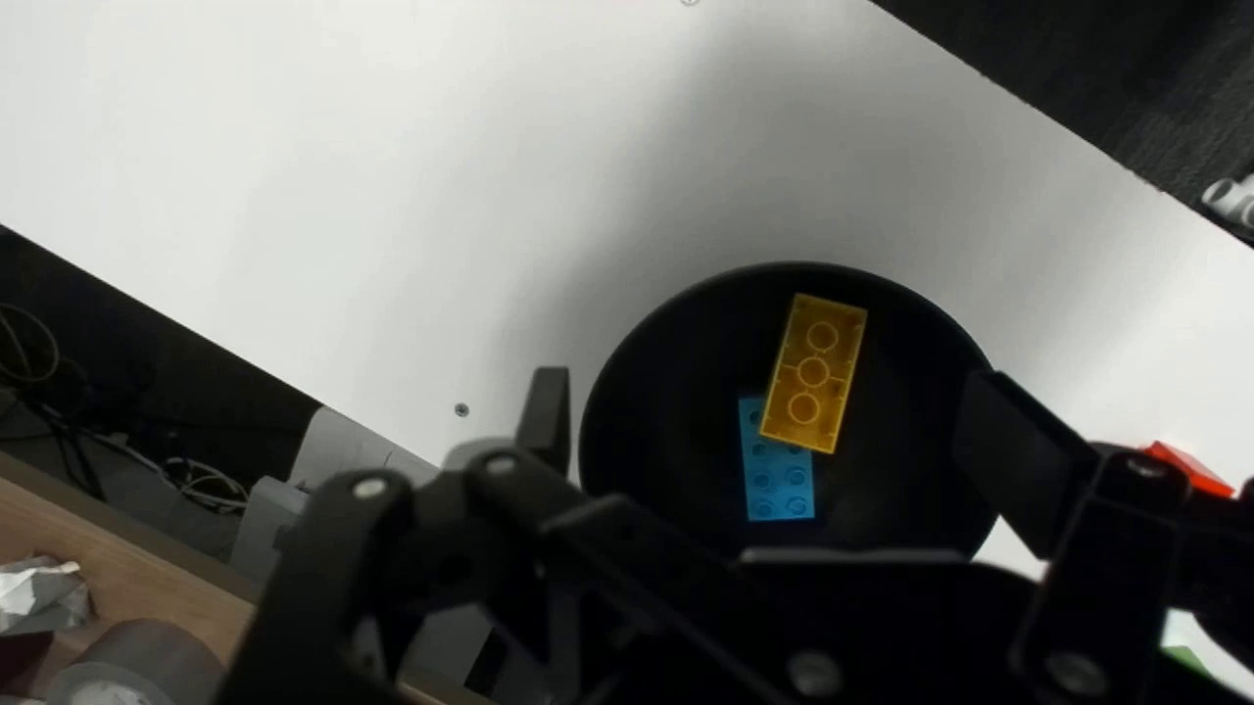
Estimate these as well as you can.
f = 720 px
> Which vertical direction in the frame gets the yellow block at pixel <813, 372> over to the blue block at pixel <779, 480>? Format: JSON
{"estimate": "down"}
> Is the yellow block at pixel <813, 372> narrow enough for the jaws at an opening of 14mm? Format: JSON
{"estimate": false}
